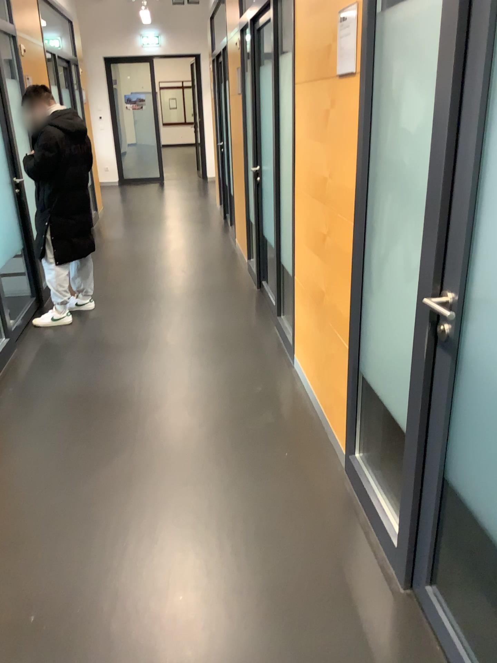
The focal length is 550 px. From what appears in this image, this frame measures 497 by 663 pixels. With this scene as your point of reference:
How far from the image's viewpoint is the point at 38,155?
3848 mm

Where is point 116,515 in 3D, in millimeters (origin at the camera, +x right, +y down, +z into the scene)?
(-514, 750, 2160)

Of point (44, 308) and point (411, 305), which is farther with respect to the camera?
point (44, 308)

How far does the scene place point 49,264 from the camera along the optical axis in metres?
4.12

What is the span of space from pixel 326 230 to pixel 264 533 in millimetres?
1262

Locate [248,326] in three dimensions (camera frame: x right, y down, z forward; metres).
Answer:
(0.01, 0.02, 3.96)

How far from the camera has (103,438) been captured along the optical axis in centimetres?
268

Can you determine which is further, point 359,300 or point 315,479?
point 315,479

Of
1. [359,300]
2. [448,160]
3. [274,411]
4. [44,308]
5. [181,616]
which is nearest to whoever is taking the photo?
[448,160]

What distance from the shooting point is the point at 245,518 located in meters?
2.13

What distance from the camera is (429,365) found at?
1487mm

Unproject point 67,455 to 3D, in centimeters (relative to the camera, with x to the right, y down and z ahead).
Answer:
(-83, 61, 254)

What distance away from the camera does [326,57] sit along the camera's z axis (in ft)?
7.06

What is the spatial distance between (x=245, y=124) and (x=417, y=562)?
12.4ft

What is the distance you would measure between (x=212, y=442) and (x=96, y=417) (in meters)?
0.68

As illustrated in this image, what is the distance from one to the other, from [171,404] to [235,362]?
0.60 m

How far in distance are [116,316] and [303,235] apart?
1972mm

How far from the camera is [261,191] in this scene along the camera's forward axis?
14.0 feet

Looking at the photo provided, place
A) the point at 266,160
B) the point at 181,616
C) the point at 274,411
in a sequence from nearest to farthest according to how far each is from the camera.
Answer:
the point at 181,616 < the point at 274,411 < the point at 266,160

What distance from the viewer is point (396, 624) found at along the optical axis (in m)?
1.67

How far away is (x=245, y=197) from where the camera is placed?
4.82 m

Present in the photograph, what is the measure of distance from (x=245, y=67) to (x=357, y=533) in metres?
3.73

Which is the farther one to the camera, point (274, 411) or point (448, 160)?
point (274, 411)
